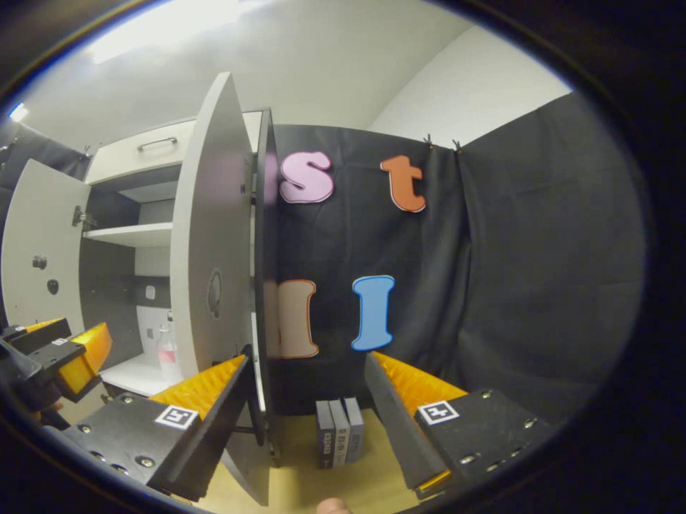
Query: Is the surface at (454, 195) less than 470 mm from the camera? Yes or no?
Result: no
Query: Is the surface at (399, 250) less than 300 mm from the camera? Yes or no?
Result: no
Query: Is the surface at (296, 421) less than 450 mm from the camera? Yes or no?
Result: no
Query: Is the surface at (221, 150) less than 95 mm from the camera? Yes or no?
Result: no
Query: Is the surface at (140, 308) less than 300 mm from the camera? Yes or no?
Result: no
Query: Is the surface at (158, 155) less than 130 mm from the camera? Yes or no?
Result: no
